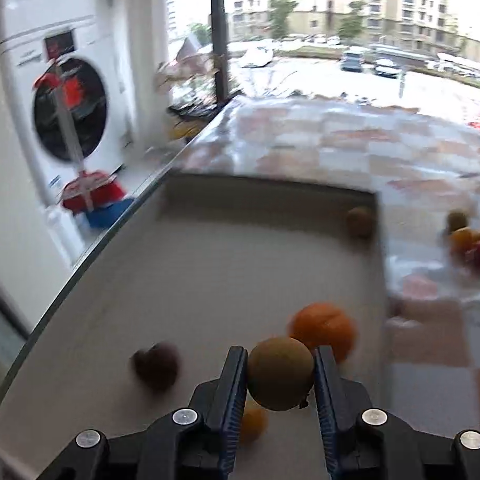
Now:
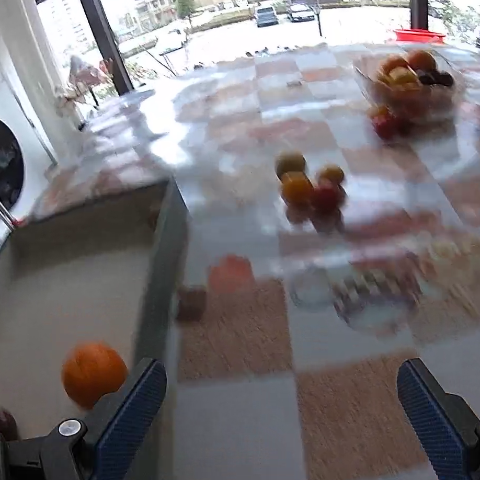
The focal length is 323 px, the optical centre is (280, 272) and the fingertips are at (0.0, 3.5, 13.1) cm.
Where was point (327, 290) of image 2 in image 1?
out of view
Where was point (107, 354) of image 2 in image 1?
[351, 319]
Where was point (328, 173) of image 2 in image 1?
out of view
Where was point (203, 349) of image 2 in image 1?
[409, 338]
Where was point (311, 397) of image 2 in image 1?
out of view
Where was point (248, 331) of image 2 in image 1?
[438, 333]
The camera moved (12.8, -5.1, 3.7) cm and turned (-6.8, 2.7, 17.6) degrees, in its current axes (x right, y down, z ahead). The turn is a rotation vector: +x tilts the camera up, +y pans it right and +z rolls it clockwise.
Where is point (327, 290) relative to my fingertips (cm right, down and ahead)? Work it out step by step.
Match in image 1: out of view, so can't triangulate
Estimated depth ≈ 19.1 cm
Right of the camera = (x − centre x) × depth / focal length = (327 − 280) × 19.1 / 323 = 2.8 cm
Down from the camera = (y − centre y) × depth / focal length = (290 − 272) × 19.1 / 323 = 1.1 cm
Offset = (right, down, depth) − fingertips = (2.8, 1.1, 19.1) − (0.0, 3.5, 13.1) = (2.8, -2.4, 6.0) cm
Would closing now pinch that exact spot? no
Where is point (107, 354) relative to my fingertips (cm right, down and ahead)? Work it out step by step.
Match in image 1: (351, 319)
Lens distortion: too large to triangulate
Estimated depth ≈ 15.2 cm
Right of the camera ≈ -9.3 cm
Down from the camera ≈ 4.4 cm
Offset = (right, down, depth) − fingertips = (-9.3, 4.4, 15.2) − (0.0, 3.5, 13.1) = (-9.3, 0.9, 2.1) cm
Would closing now pinch that exact spot? no
